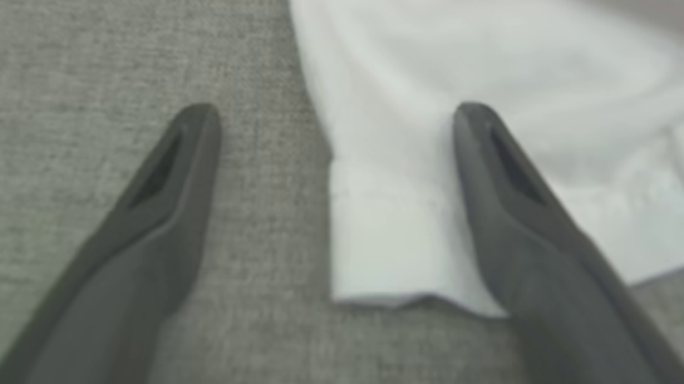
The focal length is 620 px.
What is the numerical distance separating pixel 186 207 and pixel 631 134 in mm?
68

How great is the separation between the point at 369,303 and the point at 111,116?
5.4cm

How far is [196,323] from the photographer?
93 mm

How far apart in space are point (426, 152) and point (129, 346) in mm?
51

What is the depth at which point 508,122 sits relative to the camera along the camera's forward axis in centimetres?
10.1

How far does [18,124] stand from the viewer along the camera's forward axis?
10.4 cm

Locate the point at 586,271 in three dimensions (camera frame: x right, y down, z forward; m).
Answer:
(0.029, 0.009, 0.074)

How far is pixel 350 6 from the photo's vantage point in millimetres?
110

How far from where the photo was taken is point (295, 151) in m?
0.105

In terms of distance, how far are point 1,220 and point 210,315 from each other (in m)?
0.036

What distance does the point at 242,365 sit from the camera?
0.091 metres

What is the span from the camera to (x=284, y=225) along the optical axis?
0.099 meters

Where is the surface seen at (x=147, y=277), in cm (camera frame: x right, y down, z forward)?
(-2.3, 1.0, 7.7)

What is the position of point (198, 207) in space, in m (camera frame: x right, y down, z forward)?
(-0.020, 0.002, 0.088)

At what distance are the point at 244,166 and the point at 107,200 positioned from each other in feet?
0.071

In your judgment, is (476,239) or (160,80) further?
(160,80)

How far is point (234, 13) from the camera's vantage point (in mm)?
117

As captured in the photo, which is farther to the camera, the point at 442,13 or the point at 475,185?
the point at 442,13

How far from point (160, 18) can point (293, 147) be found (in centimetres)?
3.9

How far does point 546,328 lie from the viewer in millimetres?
73
